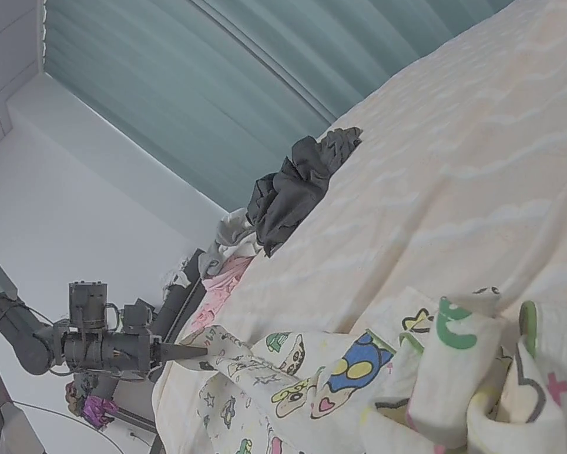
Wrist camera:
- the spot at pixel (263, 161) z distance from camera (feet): 8
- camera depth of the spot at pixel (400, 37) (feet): 4
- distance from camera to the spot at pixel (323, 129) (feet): 6
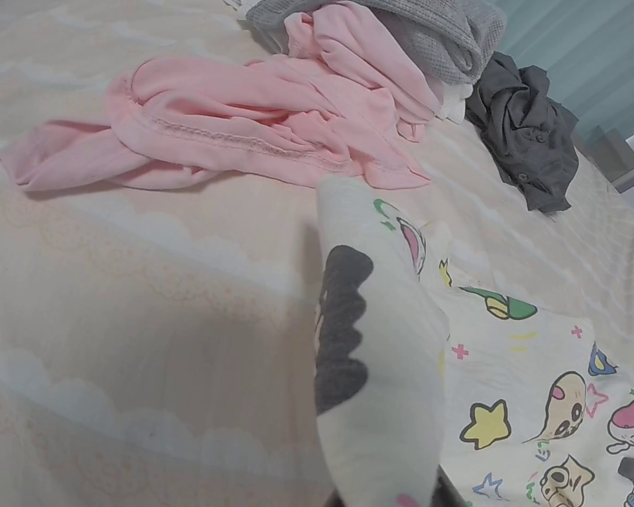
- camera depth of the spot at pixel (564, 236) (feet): 1
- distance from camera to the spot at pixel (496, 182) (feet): 1
